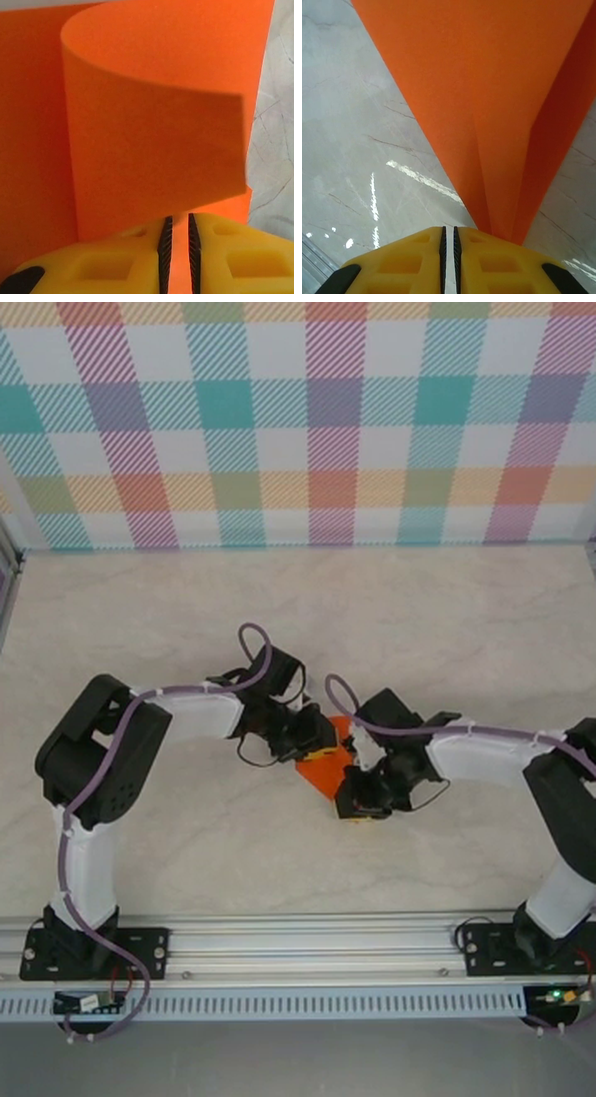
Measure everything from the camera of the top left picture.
Shift the hand to face the paper located at <154, 117>: how much over and up or down?
a: left by 1cm, down by 4cm
b: left by 1cm, up by 4cm
-> b: left by 1cm, up by 4cm
